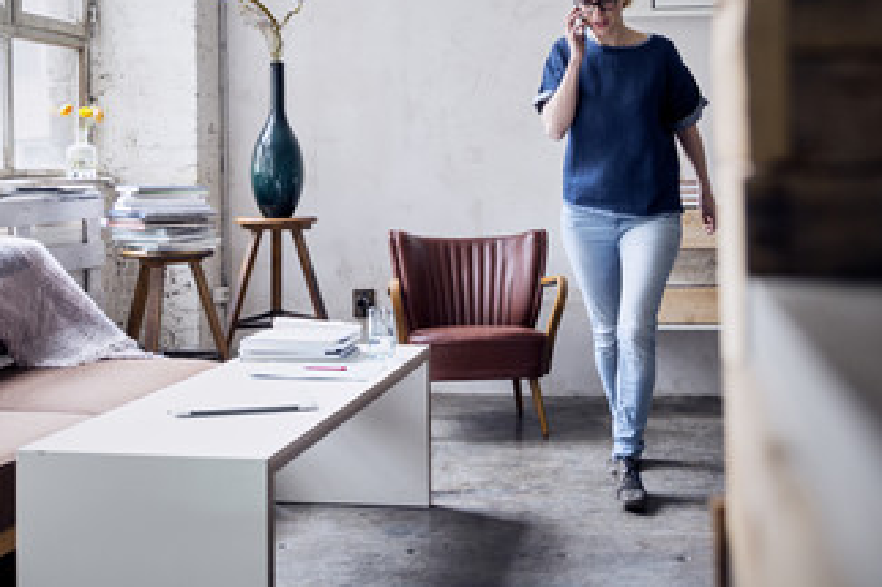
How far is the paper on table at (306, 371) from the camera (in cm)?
294.5
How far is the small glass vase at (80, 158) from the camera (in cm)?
481.6
